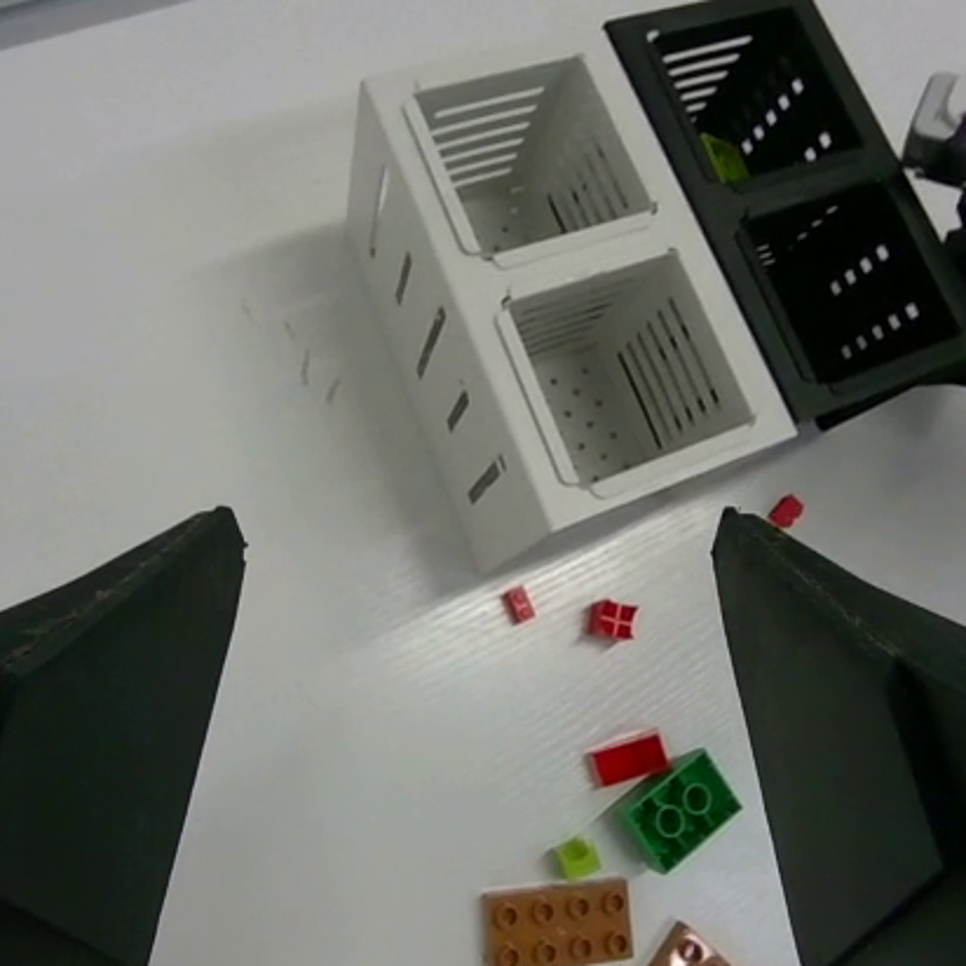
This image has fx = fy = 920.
Operator: Would a rule saying the gripper must be to the right of the green brick near (688, 805), in the camera's view, be satisfied?
1. no
2. yes
Robot: 1. no
Operator: To keep a napkin apart from the green brick near (688, 805), which side of the photo, left or right, should it be placed on?
1. left
2. right
Robot: 1. left
